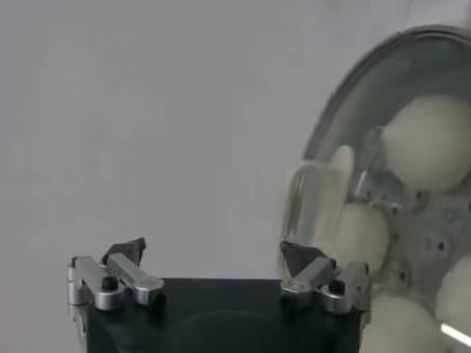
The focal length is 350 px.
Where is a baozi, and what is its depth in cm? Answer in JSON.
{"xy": [434, 140], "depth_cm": 28.3}
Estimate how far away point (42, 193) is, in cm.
56.7
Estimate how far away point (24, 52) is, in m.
0.553
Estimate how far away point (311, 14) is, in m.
0.577
